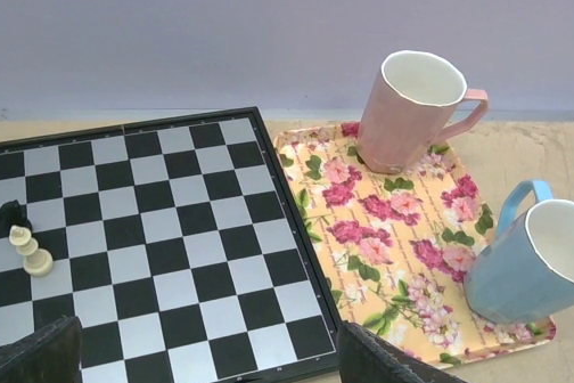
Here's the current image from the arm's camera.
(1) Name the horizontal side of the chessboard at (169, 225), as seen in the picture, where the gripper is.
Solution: Right.
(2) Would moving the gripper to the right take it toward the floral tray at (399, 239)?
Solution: Yes.
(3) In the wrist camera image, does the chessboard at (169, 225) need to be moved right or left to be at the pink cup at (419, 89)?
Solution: Right.
